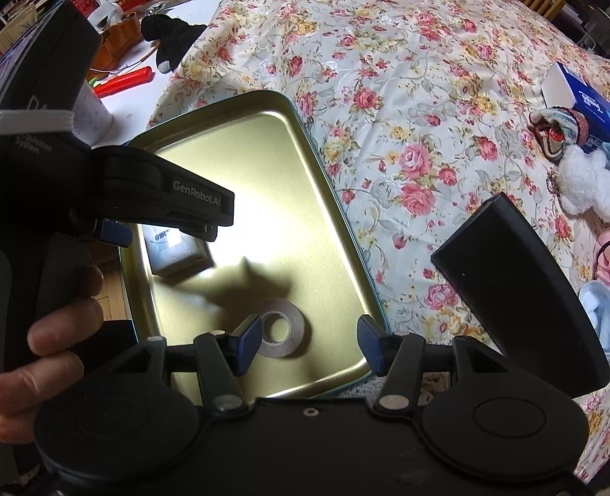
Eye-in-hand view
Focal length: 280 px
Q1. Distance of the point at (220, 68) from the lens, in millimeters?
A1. 268 millimeters.

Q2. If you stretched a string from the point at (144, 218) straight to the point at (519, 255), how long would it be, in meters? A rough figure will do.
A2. 0.19 meters.

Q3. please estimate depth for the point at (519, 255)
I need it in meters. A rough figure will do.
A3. 0.13 meters.

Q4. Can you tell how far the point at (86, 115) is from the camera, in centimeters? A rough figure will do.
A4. 25 centimeters.

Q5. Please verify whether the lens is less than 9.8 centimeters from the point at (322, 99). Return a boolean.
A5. False

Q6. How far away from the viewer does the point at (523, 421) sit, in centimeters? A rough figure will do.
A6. 4 centimeters.

